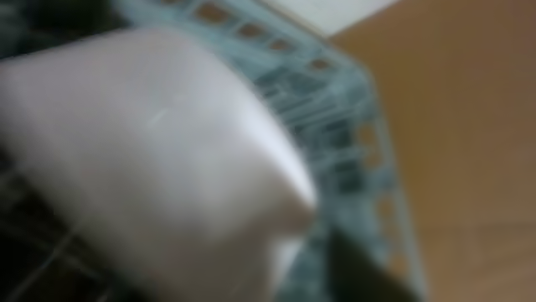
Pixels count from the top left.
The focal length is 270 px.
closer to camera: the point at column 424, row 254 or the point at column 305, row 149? The point at column 305, row 149
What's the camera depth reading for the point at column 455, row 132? 0.434 meters
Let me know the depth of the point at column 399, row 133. 0.482 meters
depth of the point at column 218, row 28 0.202 meters
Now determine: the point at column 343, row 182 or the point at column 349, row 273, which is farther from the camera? The point at column 343, row 182
